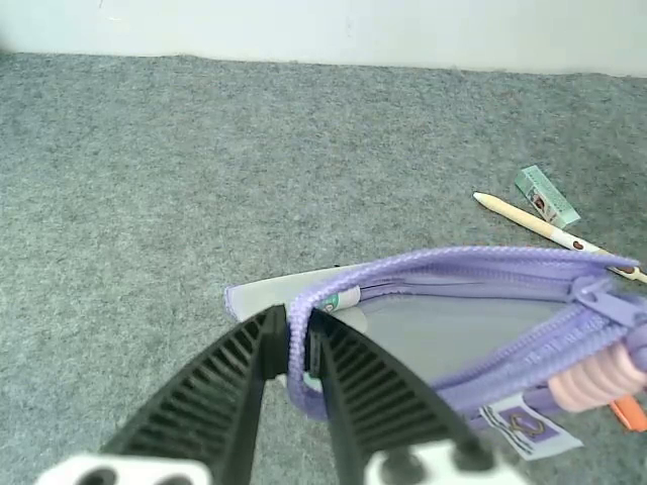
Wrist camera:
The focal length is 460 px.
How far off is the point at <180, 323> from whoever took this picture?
28 cm
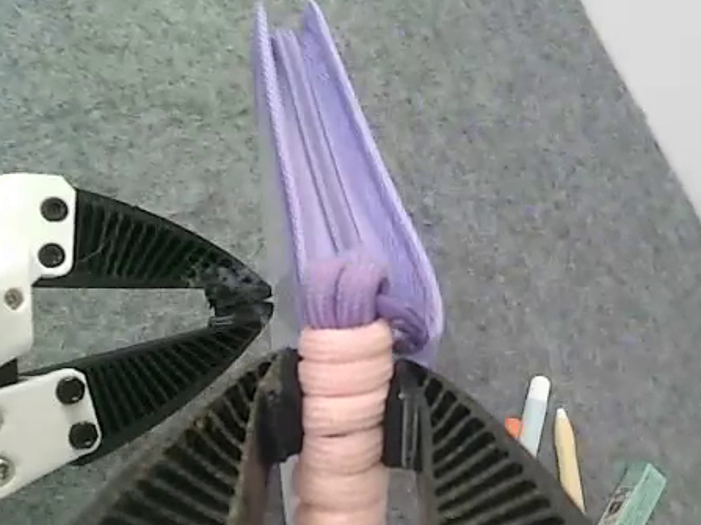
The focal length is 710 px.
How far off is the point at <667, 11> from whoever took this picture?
44 cm
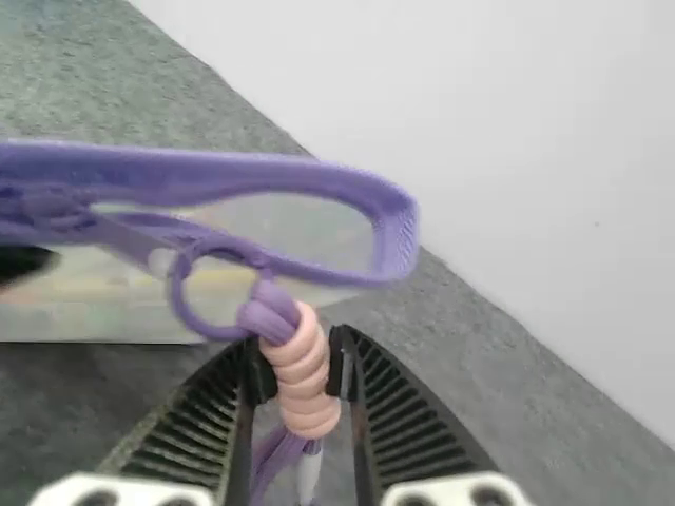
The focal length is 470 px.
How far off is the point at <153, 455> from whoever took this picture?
8 cm
